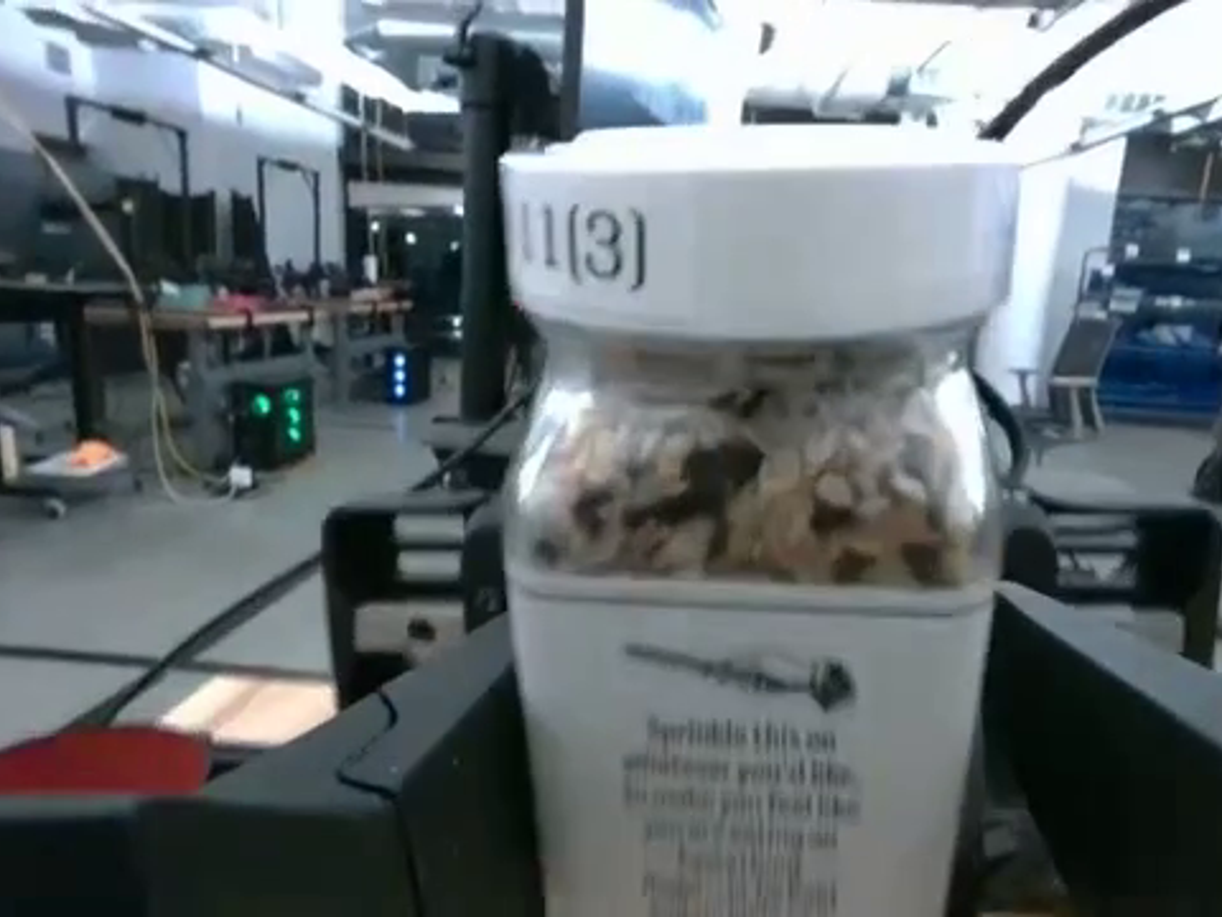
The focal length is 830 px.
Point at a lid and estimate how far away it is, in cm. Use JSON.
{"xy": [765, 243], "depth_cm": 6.1}
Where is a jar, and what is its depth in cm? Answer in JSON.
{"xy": [749, 510], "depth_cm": 6.8}
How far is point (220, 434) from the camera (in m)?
3.980
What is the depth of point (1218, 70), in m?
4.665
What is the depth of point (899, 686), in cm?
7.0
